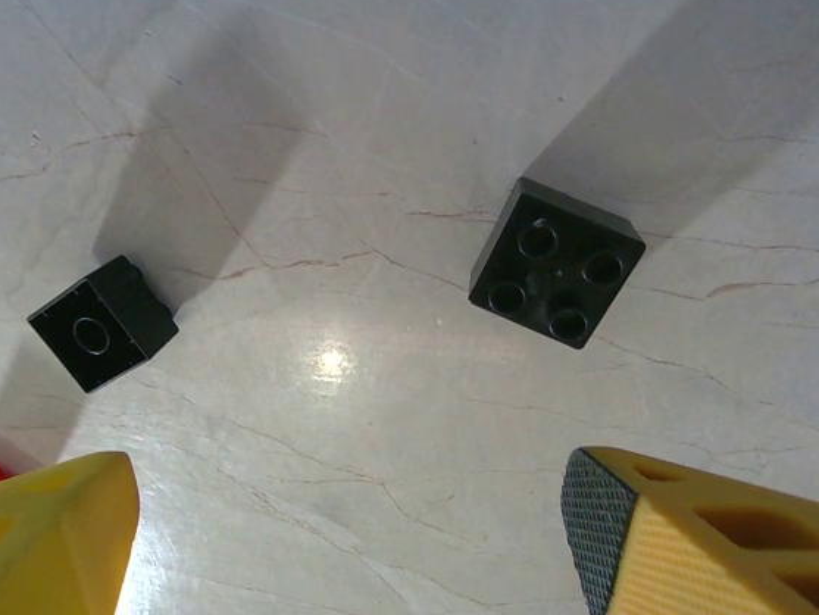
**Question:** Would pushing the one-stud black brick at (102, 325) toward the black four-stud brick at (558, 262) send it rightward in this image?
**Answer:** yes

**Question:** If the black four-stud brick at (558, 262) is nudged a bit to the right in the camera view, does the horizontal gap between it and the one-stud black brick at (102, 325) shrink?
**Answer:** no

